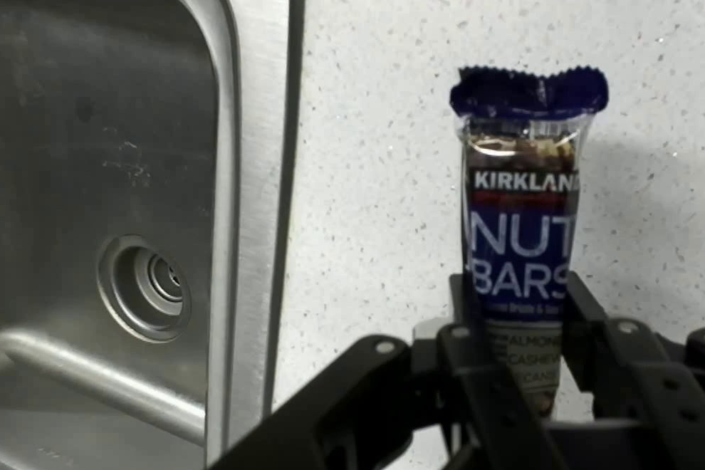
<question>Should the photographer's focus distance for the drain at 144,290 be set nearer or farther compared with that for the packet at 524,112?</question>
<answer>Farther.</answer>
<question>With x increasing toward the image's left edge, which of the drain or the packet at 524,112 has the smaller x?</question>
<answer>The packet.</answer>
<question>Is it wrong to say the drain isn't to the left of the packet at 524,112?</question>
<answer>Yes.</answer>
